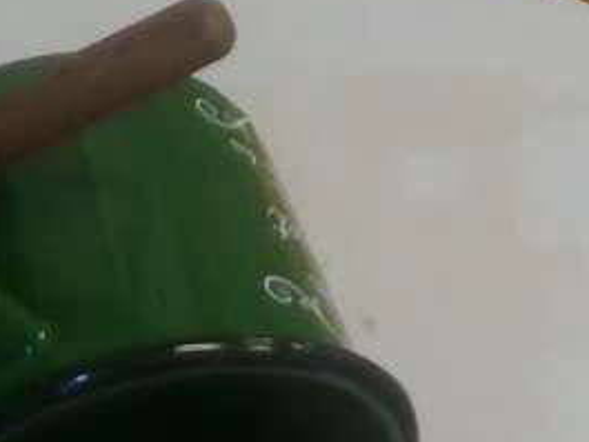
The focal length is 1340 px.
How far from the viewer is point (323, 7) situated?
0.605 metres

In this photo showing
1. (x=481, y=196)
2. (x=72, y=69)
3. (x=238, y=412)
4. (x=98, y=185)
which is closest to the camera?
(x=72, y=69)

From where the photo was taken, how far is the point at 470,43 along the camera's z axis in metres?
0.606

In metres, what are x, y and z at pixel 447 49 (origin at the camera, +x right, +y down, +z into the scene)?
(0.069, -0.077, 0.601)

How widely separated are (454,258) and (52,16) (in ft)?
0.652

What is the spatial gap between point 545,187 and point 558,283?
48 millimetres

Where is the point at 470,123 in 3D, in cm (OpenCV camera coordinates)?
(7.6, -4.2, 57.8)

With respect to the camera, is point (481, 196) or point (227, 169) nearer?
point (227, 169)

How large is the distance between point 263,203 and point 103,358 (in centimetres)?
5.2

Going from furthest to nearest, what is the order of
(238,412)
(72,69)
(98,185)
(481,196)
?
(481,196) > (238,412) > (98,185) > (72,69)

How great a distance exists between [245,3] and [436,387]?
0.202 m

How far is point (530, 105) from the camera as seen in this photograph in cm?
58.9

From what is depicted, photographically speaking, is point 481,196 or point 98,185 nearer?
point 98,185

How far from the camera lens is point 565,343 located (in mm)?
519

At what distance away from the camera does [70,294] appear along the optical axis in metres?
0.196

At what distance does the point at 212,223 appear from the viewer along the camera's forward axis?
213 mm

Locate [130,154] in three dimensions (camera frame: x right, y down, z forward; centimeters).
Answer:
(-2.7, -1.1, 22.0)

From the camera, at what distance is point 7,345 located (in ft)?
0.616

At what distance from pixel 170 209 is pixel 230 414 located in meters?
0.054

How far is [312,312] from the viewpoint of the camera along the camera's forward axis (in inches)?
8.31

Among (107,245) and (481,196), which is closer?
(107,245)

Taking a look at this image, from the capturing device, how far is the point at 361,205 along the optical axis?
1.784 ft
